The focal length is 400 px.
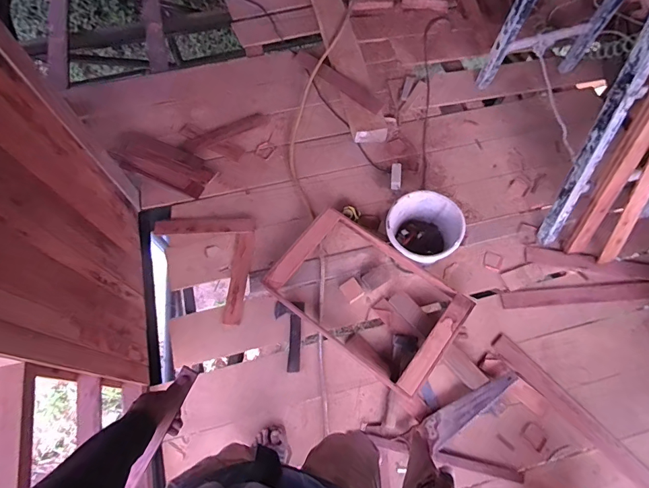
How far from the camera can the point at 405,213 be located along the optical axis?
5.330 feet

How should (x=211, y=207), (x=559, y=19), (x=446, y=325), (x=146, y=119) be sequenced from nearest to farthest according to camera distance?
(x=446, y=325), (x=211, y=207), (x=146, y=119), (x=559, y=19)

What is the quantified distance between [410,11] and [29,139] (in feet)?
6.841

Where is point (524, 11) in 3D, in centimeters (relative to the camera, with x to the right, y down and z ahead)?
(81.6, -94.8, 163.0)

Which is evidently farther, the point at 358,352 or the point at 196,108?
the point at 196,108

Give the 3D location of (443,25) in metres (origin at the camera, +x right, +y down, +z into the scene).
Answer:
(0.670, -1.221, 2.243)

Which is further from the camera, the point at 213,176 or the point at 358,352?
the point at 213,176

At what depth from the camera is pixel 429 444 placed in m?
1.387

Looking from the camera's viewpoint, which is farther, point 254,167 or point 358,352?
point 254,167

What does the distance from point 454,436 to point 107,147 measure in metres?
1.908

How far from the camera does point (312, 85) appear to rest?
2069 mm

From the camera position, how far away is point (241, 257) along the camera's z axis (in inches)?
67.11

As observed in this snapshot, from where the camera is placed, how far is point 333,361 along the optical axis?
1.524 metres

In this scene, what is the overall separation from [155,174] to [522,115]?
182.2cm

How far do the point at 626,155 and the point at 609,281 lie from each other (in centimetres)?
58.2

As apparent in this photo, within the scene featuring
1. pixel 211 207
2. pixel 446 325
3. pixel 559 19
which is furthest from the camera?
pixel 559 19

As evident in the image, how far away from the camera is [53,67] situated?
226.8cm

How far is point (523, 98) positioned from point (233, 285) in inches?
67.82

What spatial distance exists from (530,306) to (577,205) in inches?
16.99

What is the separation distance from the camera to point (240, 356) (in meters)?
1.550

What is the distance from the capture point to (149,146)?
191.0 centimetres

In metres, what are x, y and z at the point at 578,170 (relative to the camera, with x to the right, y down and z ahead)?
(0.911, -0.262, 1.433)

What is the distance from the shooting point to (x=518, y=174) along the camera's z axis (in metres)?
1.862
